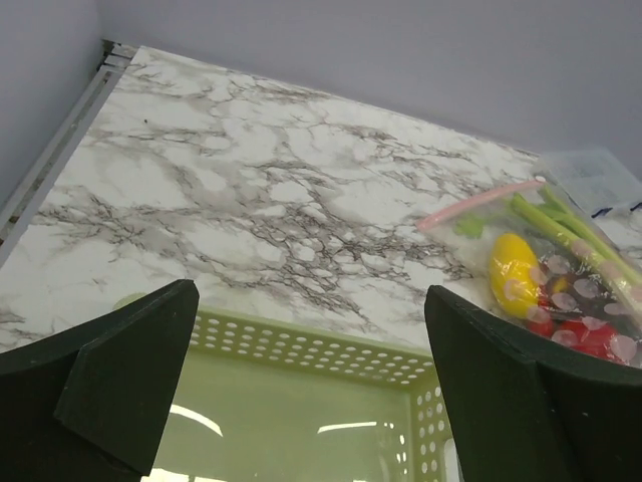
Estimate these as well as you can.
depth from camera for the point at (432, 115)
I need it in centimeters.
The point at (432, 115) sits about 73.4 cm away.
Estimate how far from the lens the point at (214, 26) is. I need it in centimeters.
Close to 61.3 cm.
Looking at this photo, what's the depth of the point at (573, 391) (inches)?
The depth is 2.4 in.
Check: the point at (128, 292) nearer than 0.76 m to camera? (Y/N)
Y
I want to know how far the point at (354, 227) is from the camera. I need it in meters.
The depth is 0.523 m.
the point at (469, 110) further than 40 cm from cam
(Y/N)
Y
